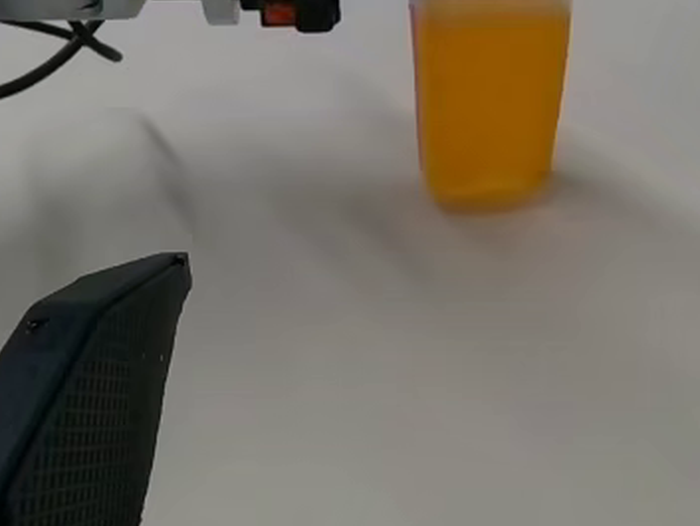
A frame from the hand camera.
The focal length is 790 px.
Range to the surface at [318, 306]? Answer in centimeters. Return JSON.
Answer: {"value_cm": 30}
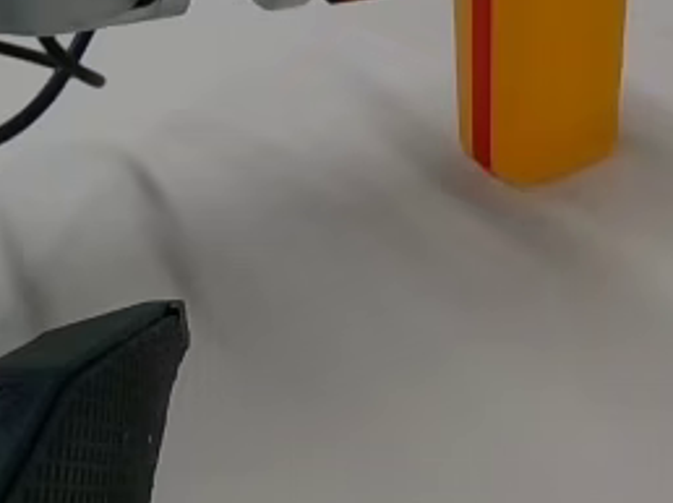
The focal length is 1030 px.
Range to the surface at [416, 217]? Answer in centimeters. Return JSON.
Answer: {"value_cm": 37}
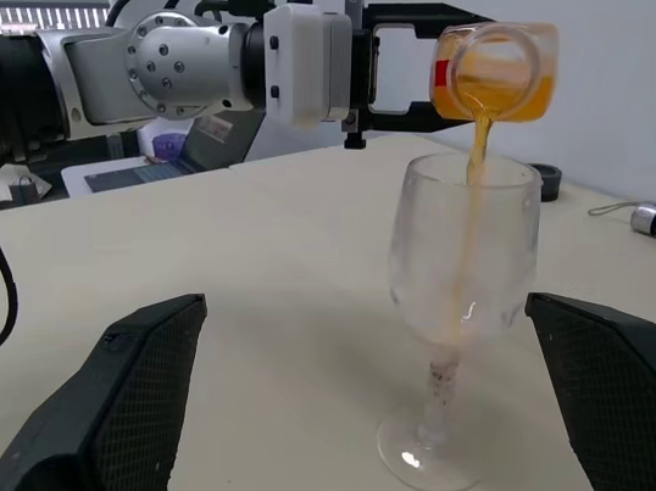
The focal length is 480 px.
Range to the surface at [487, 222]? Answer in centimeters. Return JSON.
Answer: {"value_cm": 20}
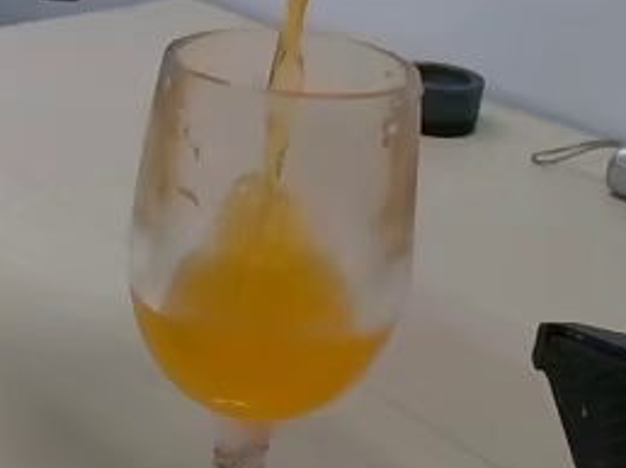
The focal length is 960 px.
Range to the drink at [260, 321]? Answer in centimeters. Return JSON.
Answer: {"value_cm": 23}
